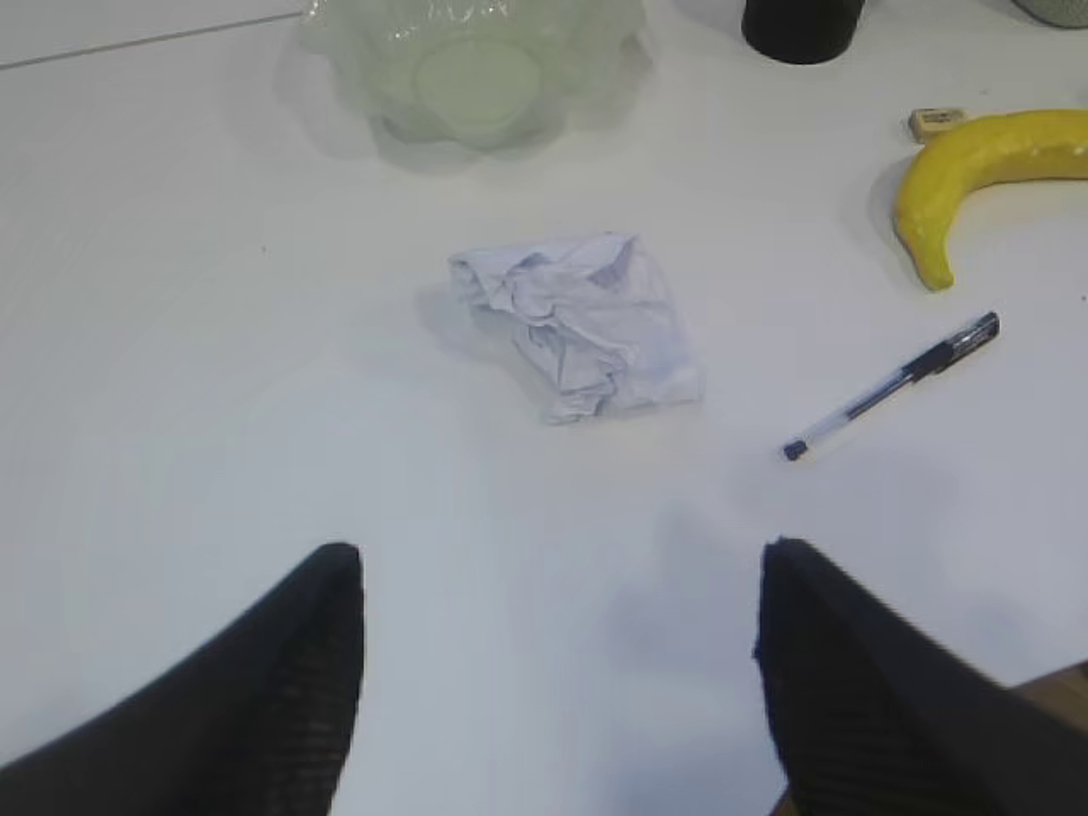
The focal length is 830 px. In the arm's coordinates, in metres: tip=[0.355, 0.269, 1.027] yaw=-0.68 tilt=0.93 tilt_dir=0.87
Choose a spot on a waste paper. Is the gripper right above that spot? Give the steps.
Waste paper: at (577, 323)
Going straight down, the gripper lands at: (537, 801)
Offset right in the image: about 0.016 m
Offset up in the image: about 0.198 m
Image right, in the arm's axes = (cos(yaw), sin(yaw)) = (cos(-0.68), sin(-0.68)) = (0.778, -0.629)
Image up, in the arm's axes = (-sin(yaw), cos(yaw)) = (0.629, 0.778)
Move = offset right * image right + offset up * image up = 0.016 * (0.778, -0.629) + 0.198 * (0.629, 0.778) = (0.137, 0.144) m
Goal = tip + move = (0.355, 0.269) + (0.137, 0.144) = (0.492, 0.413) m
Distance to move = sqrt(0.137^2 + 0.144^2) = 0.199 m
Lined up (within 0.02 m)? 0.199 >= 0.02, so no
